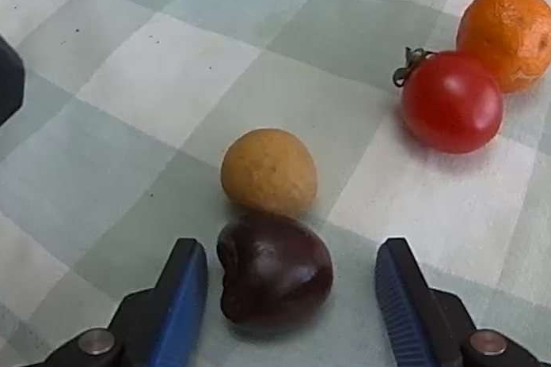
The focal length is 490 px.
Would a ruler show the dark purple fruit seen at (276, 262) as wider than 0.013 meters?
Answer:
Yes.
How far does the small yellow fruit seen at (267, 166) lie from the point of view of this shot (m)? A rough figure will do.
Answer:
0.13
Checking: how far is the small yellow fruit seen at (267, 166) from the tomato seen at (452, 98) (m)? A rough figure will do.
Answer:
0.06
